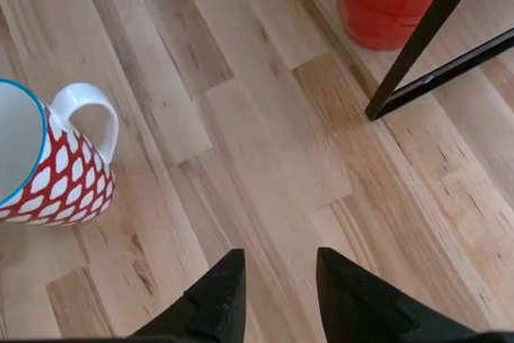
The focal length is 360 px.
Input: Swinging the camera to the left, is the red-and-white patterned mug lost from view later or earlier than the middle of the current shot?
Output: later
Input: To place a caption next to the red-and-white patterned mug inside the gap between the red-and-white patterned mug and the gripper, should it sit to the right or left of the red-and-white patterned mug?
Output: right
